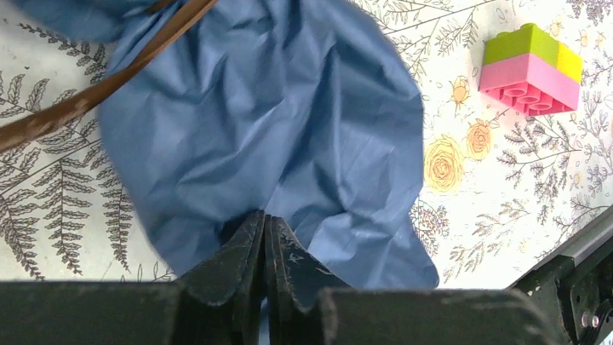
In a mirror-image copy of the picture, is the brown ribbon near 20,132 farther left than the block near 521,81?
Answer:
No
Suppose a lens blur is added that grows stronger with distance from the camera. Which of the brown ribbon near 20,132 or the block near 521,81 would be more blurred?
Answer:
The block
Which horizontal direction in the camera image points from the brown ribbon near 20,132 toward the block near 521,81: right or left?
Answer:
Right
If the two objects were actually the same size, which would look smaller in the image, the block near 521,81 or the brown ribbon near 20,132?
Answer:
The block
